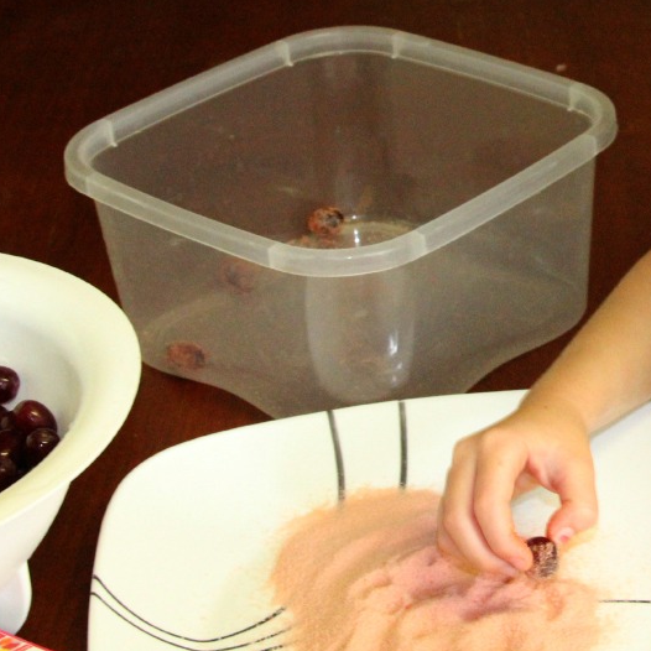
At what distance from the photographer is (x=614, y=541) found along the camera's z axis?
0.65m

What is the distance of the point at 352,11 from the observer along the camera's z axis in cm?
125

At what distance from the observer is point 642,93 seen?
1065mm

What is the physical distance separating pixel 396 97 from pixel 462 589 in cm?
52

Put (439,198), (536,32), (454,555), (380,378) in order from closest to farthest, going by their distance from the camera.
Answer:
(454,555), (380,378), (439,198), (536,32)

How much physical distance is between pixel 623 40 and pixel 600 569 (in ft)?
2.24

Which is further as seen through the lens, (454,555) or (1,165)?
(1,165)

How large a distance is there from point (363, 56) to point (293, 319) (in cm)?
35

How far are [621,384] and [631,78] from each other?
489 millimetres

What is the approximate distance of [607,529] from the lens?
0.66 meters

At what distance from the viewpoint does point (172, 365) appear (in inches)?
32.4

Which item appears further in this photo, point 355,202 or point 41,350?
point 355,202

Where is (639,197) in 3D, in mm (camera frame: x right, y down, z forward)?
(256, -105, 940)

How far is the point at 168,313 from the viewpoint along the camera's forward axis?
33.1 inches

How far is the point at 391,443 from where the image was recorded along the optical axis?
72cm

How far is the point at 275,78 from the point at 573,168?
1.06 ft

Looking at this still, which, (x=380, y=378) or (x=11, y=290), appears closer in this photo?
(x=11, y=290)

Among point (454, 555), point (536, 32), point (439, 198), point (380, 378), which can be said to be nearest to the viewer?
point (454, 555)

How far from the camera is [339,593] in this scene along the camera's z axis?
62 cm

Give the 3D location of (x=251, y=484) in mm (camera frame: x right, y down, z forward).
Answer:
(-45, 97, 697)

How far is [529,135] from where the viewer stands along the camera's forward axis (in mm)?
902

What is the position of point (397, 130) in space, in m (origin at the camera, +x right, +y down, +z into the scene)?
(0.06, -0.17, 1.01)

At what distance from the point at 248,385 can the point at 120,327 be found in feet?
0.71
